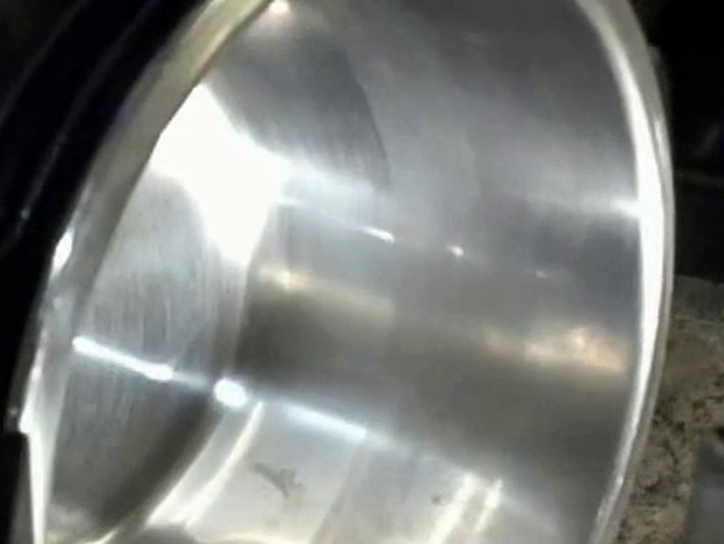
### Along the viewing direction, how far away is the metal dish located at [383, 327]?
Close to 34.0 centimetres.

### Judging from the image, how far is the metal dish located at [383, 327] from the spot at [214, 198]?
approx 5.9 centimetres

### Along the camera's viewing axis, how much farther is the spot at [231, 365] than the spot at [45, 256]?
Looks like 18.8 centimetres.

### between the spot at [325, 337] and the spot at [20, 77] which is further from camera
the spot at [325, 337]

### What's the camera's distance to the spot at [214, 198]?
It's 34.3 centimetres away.

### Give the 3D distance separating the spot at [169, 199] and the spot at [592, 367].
Estimated: 11.9 centimetres.

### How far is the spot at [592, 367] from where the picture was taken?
The depth is 31.6 centimetres.

